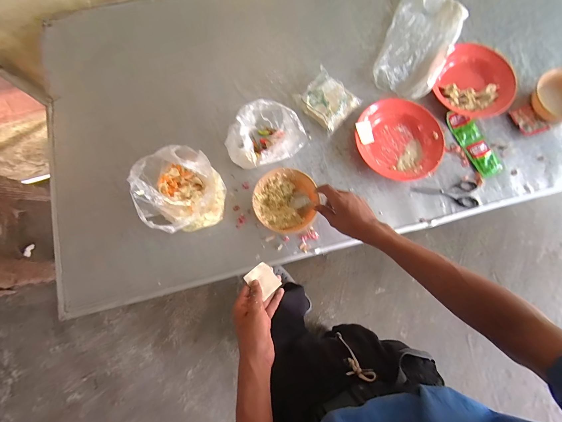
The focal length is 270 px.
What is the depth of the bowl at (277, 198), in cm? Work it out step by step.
Endpoints: (251, 200), (319, 200)
Real size ≈ 15.6 cm
Size in pixels = 319 − 251 = 68 px
Depth = focal length × real size ÷ size in pixels = 270 × 15.6 ÷ 68 = 61.9 cm
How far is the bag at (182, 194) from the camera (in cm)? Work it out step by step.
Endpoints: (129, 187), (226, 187)
Real size ≈ 19.8 cm
Size in pixels = 226 − 129 = 97 px
Depth = focal length × real size ÷ size in pixels = 270 × 19.8 ÷ 97 = 55.1 cm
